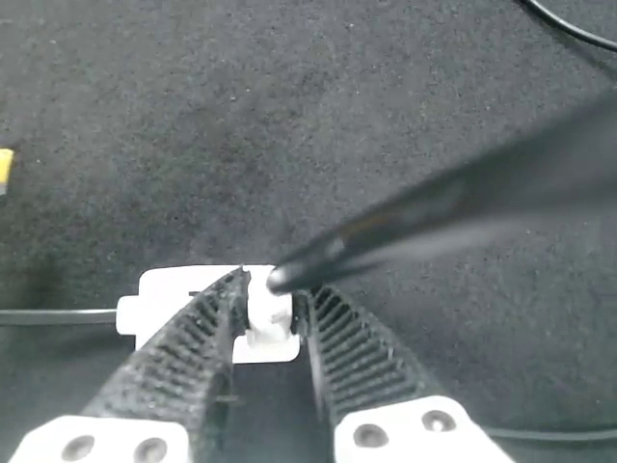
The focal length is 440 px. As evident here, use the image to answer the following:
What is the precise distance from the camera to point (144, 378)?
8.7cm

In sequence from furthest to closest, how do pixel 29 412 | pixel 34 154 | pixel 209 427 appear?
pixel 34 154 > pixel 29 412 > pixel 209 427

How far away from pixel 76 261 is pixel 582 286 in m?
0.178

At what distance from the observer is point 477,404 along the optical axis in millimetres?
146

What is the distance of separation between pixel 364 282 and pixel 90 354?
0.312 feet

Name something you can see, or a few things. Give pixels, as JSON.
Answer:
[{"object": "white plug", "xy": [183, 294]}]

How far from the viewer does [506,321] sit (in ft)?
0.500

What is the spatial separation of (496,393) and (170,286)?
0.367 ft

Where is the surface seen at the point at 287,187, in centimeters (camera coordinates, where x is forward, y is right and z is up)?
(16.1, -0.6, 1.4)

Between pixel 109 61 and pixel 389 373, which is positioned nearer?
pixel 389 373

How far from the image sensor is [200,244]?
155 mm

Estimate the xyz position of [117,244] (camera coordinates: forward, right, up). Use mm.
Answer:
(154, -65, -7)

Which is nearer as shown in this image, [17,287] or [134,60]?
[17,287]

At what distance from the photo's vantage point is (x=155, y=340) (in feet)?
0.316

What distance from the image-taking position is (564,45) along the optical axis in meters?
0.179

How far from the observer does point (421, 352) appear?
14.9 cm

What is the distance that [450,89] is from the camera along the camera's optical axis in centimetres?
17.2
